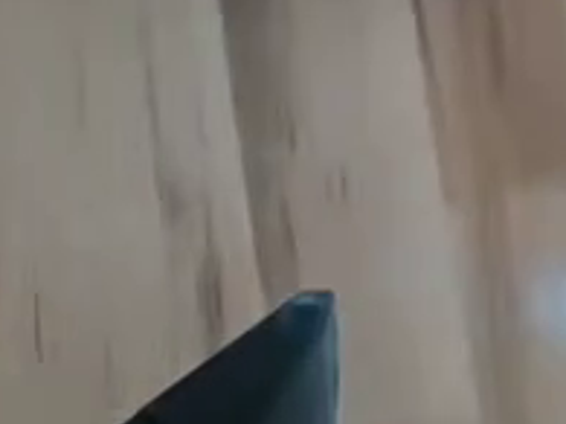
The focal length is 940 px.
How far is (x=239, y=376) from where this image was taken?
0.283ft

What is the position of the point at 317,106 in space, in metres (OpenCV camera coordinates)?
(0.009, -0.024, 0.214)

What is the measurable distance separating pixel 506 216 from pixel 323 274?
4.5 centimetres

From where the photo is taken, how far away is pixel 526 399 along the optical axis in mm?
212

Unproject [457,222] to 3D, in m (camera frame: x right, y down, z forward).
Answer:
(0.041, 0.002, 0.215)

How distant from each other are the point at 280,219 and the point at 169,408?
0.131 meters

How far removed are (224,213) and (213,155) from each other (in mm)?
13

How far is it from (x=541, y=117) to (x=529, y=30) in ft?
0.071

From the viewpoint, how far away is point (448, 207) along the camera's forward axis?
21.5cm

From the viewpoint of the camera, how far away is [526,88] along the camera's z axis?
0.221 metres

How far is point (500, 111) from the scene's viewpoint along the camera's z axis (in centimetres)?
21.9

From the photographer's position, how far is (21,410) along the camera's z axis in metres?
0.201

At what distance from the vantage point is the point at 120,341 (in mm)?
204

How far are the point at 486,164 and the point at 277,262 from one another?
54 mm

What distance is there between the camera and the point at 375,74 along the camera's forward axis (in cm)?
21.7

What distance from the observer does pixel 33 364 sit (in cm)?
20.2

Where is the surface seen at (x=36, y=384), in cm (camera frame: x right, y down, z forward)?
(-4.9, 3.5, 20.1)
